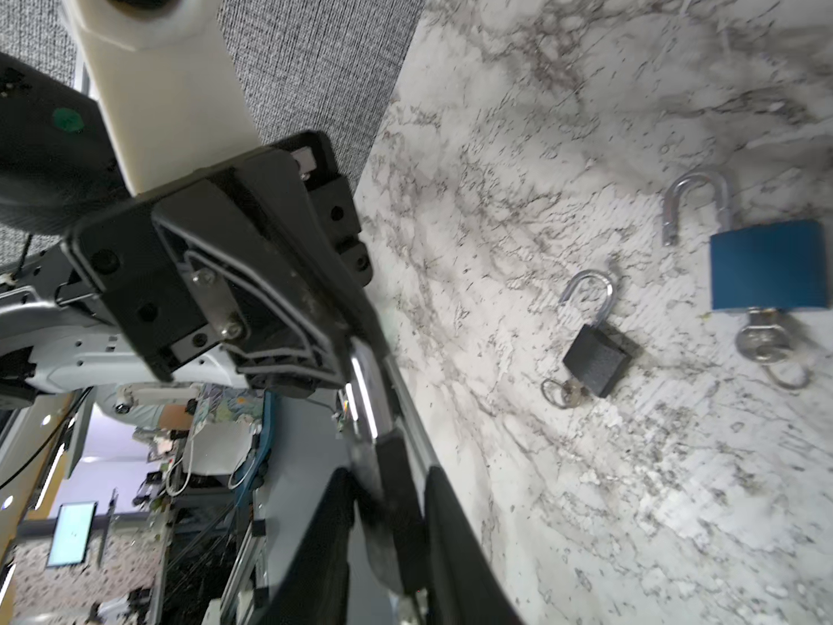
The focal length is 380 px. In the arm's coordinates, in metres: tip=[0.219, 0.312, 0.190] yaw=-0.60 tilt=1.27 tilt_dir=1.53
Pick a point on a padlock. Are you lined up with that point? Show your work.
Padlock: pixel (594, 359)
Going straight down, the gripper lands at: (717, 482)
Gap right in the picture ≈ -0.035 m
Gap up in the picture ≈ 0.060 m
Picture right, in the arm's axes = (cos(yaw), sin(yaw)) = (cos(-0.60), sin(-0.60)) = (0.825, -0.565)
Picture up, in the arm's axes = (-sin(yaw), cos(yaw)) = (0.565, 0.825)
Move = gap right * picture right + gap up * picture up = -0.035 * (0.825, -0.565) + 0.060 * (0.565, 0.825) = (0.005, 0.069) m
Goal = tip + move = (0.219, 0.312) + (0.005, 0.069) = (0.224, 0.381) m
Length of the move = sqrt(0.005^2 + 0.069^2) = 0.069 m
Lined up (within 0.02 m)? 0.069 >= 0.02, so no
